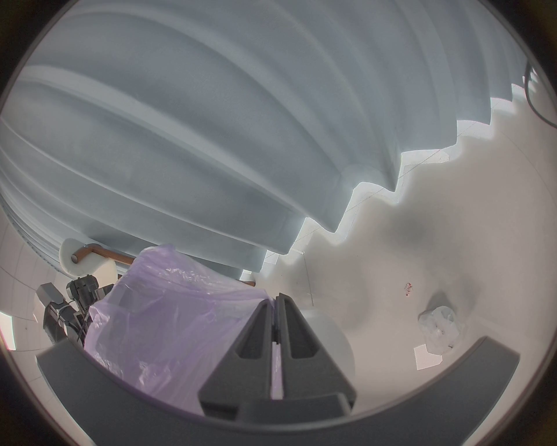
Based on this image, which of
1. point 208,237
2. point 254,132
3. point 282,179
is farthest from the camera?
point 208,237

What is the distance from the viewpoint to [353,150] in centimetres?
31.1

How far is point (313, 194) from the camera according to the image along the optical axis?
1.196 feet

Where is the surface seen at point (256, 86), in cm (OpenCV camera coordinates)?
(-4.1, -24.3, 20.8)

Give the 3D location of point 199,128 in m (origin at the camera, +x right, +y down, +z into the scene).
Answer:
(-0.124, -0.150, 0.194)

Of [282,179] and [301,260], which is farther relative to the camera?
[301,260]

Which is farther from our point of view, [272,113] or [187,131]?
[272,113]

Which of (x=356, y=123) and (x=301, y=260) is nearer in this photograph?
(x=356, y=123)

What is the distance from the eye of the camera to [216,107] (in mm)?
197

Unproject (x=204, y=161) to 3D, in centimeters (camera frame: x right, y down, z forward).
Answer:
(-18.1, -15.1, 32.7)

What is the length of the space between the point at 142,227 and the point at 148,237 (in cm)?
3.8

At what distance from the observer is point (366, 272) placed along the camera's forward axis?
14.15 inches

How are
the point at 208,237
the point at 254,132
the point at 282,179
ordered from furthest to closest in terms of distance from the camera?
the point at 208,237
the point at 282,179
the point at 254,132

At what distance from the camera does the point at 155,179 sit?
0.908 feet

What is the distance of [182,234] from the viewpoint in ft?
1.480

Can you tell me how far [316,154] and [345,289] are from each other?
1.216 ft

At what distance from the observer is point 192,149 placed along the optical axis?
0.977 feet

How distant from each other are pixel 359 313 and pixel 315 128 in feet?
1.519

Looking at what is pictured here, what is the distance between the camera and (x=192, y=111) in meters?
0.180

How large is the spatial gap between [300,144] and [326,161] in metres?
0.093

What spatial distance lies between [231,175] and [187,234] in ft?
0.859

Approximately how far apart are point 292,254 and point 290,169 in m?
0.373

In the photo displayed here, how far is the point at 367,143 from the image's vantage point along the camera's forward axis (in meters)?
0.261
